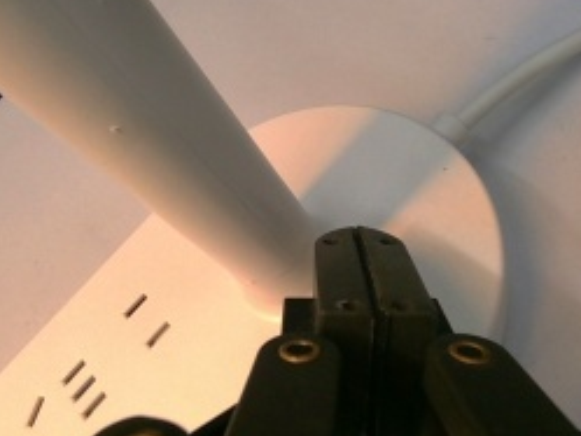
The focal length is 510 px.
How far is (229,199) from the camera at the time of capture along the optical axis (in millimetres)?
88

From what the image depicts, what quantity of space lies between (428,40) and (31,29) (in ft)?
0.532

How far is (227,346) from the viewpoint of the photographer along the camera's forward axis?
0.407 feet

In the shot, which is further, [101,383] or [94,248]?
[94,248]

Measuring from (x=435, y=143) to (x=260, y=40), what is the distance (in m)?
0.121

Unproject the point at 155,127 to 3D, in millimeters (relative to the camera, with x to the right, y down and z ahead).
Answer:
(-18, -12, 69)

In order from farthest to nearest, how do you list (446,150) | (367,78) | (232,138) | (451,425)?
(367,78) → (446,150) → (232,138) → (451,425)

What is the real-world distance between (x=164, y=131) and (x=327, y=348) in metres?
0.037

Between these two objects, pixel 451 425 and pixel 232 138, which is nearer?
pixel 451 425

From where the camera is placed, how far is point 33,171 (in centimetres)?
24.0

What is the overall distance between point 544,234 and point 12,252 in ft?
0.676

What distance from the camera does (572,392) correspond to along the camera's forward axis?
0.118 meters

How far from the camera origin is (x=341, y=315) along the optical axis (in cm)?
7.3

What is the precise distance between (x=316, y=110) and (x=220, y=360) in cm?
7.7

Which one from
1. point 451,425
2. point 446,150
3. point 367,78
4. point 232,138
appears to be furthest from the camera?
point 367,78

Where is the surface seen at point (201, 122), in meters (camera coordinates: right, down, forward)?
(-0.013, -0.014, 0.075)

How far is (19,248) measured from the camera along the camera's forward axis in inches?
8.60

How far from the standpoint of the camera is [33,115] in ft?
0.214

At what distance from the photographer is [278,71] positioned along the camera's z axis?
211 mm

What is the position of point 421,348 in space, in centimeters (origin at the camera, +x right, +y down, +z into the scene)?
(1.9, 1.9, 7.3)

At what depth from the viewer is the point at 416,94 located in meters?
0.179

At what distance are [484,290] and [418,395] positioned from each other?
0.041 m

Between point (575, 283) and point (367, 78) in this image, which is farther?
point (367, 78)
